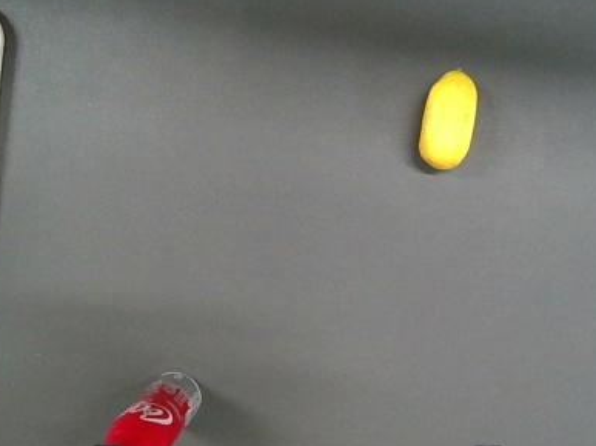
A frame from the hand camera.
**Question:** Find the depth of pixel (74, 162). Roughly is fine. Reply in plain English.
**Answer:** Pixel (74, 162) has a depth from the camera of 584 mm.

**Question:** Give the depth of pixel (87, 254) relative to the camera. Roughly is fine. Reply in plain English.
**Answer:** In camera coordinates, pixel (87, 254) has a depth of 591 mm.

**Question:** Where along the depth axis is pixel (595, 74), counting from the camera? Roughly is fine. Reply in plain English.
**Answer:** The camera is separated from pixel (595, 74) by 545 mm.

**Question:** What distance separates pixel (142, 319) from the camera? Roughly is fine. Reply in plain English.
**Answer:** Along the camera's viewing axis, pixel (142, 319) is 593 mm out.

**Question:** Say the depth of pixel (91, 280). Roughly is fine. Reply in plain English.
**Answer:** Pixel (91, 280) sits 593 mm from the camera.

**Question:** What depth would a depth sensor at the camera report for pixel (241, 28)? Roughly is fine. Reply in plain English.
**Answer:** The camera is separated from pixel (241, 28) by 560 mm.

